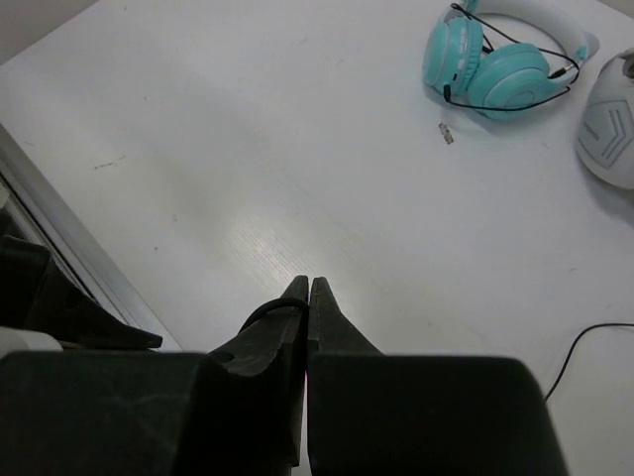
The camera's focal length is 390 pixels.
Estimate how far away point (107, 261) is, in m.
0.44
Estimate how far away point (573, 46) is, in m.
0.47
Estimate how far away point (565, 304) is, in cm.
38.6
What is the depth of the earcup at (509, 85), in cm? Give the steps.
Real size ≈ 6.4 cm
Endpoints: (501, 49), (514, 108)
Size in pixels = √((514 - 501)² + (108 - 49)²) = 60 px
Distance from the camera = focal length × real size / size in pixels = 390 × 6.4 / 60 = 41.6 cm
